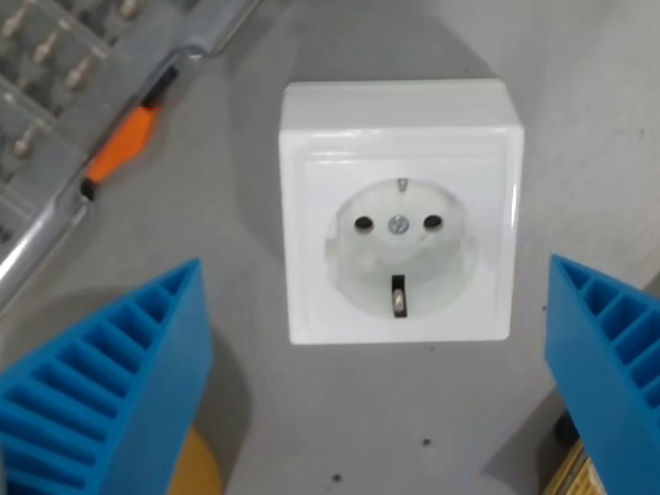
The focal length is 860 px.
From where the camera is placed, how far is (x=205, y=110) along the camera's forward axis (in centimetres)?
25.8

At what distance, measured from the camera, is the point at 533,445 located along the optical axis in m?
0.309

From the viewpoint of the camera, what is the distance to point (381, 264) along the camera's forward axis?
24.1 centimetres

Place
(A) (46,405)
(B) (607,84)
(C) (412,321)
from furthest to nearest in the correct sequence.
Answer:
(B) (607,84) → (C) (412,321) → (A) (46,405)

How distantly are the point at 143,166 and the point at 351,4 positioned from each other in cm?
7.9

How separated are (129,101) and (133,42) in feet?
0.054

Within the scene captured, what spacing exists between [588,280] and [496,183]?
0.272 ft

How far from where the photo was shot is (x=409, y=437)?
1.012ft

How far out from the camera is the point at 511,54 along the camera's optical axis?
0.822 feet

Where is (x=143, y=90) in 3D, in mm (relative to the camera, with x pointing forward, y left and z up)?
(239, 50, 42)

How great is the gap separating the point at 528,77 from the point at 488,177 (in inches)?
2.12

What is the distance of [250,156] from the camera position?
0.264m

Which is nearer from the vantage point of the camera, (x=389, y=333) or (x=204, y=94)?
(x=389, y=333)

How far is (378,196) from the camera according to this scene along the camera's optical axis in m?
0.231

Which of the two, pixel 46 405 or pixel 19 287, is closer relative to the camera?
pixel 46 405

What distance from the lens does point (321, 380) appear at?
29.8 centimetres

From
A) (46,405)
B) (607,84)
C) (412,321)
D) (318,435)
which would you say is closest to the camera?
(46,405)

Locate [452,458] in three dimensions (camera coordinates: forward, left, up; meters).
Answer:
(0.312, -0.045, -0.077)

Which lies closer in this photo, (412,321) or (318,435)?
(412,321)

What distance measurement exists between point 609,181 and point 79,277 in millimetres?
171

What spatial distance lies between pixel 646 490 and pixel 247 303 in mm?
189

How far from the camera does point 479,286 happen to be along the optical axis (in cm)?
22.7

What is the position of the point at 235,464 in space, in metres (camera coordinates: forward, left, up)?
(0.314, 0.034, -0.079)
